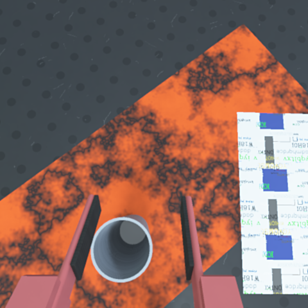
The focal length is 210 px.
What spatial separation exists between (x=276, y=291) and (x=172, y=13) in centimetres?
51.8

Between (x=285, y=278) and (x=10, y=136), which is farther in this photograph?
(x=10, y=136)

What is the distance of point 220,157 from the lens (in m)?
0.355

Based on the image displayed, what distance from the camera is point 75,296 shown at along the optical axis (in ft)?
1.080

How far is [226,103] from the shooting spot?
0.370 meters

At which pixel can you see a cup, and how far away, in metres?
(122, 248), 0.309 metres

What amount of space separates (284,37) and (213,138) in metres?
0.245

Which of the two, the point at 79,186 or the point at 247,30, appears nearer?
the point at 79,186

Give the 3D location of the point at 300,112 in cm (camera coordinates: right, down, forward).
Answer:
(26.4, -7.5, 36.3)

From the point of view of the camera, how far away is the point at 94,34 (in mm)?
398

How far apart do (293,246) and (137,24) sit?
47.7cm

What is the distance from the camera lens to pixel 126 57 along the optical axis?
38.9 centimetres

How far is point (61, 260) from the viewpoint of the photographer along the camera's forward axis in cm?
33.8

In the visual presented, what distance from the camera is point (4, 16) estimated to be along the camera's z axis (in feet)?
1.339

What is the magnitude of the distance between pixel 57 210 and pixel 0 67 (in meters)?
0.277

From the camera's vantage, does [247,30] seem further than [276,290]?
Yes

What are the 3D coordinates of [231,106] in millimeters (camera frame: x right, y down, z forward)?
(140, -86, 369)

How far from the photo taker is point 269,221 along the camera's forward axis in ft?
1.103
